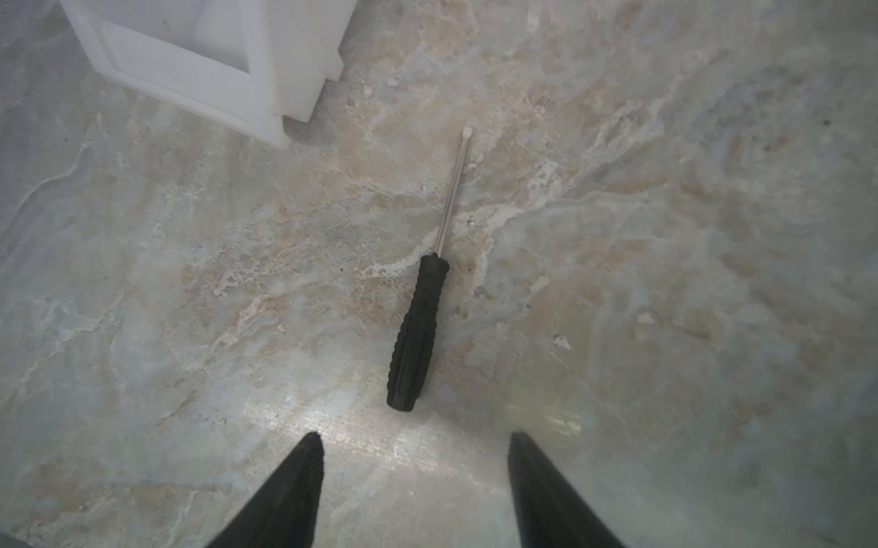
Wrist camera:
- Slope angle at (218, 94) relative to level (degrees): 39
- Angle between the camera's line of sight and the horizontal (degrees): 84
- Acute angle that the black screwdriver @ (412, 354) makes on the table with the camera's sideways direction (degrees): 75
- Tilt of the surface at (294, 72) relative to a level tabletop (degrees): 85
